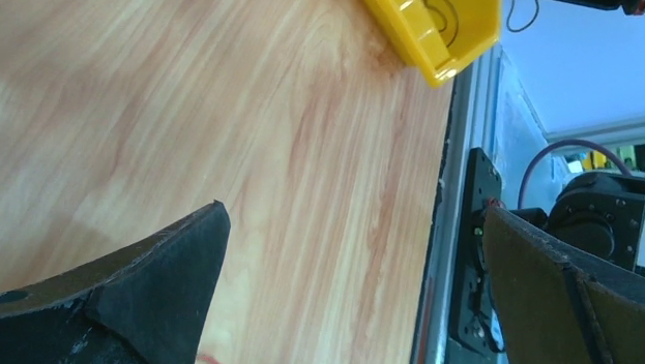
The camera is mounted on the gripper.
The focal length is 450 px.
3D dist point x=593, y=34 to point x=416, y=167	15 in.
point x=453, y=220 distance from lens	16 in.
depth order point x=281, y=274 vs point x=36, y=264 - farther	Point x=281, y=274.
